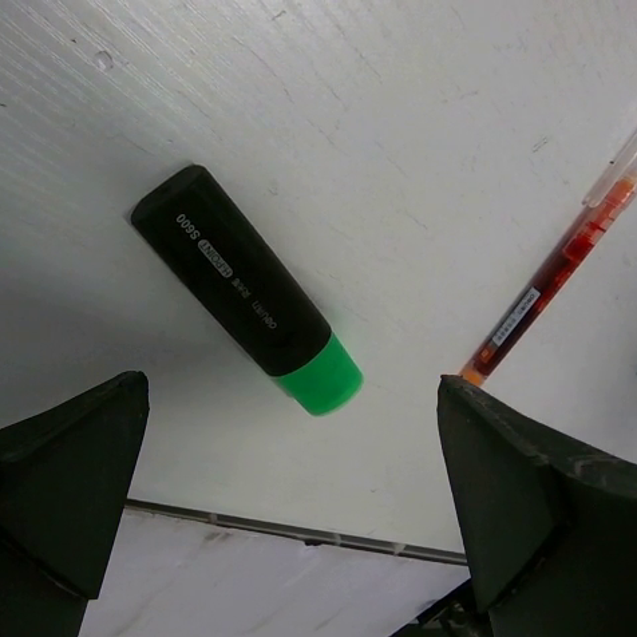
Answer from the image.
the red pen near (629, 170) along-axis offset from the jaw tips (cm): 9.3
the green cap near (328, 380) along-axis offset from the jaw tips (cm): 2.2
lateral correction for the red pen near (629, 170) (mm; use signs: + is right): 129
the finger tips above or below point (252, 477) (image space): above
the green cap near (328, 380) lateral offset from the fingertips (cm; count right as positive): 1.2
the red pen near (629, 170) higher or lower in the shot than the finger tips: higher
